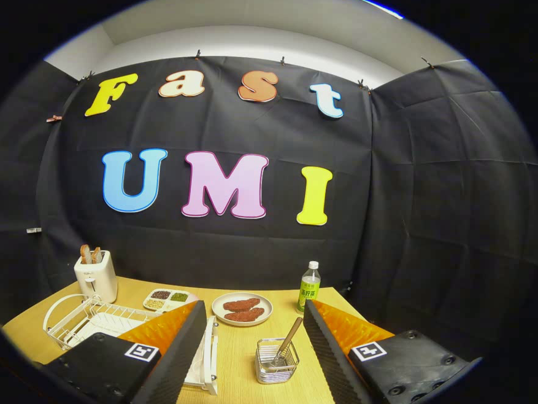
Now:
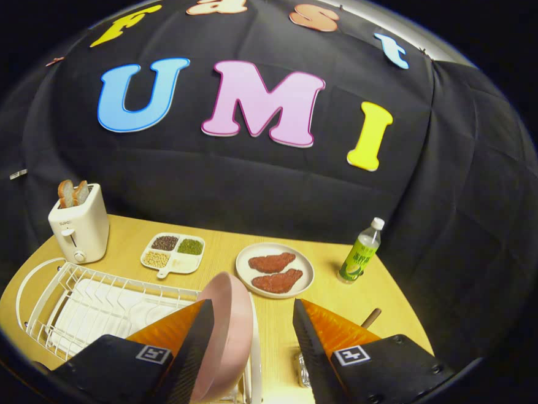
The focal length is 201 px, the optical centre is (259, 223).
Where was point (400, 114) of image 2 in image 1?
[340, 166]
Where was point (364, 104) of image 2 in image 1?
[304, 169]
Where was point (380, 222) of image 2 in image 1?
[315, 263]
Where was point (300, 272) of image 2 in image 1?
[262, 309]
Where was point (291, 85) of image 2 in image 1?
[242, 167]
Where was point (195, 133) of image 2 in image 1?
[177, 214]
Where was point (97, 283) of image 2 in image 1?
[110, 315]
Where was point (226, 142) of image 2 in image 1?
[200, 220]
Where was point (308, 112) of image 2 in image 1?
[258, 189]
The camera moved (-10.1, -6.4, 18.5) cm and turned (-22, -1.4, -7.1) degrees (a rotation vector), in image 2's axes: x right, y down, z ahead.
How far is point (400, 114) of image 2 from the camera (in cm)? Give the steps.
In image 1: (340, 166)
Lens distortion: too large to triangulate
Depth by eye ≈ 53.6 cm
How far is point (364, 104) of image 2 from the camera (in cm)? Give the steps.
In image 1: (304, 169)
Lens distortion: too large to triangulate
Depth by eye ≈ 51.6 cm
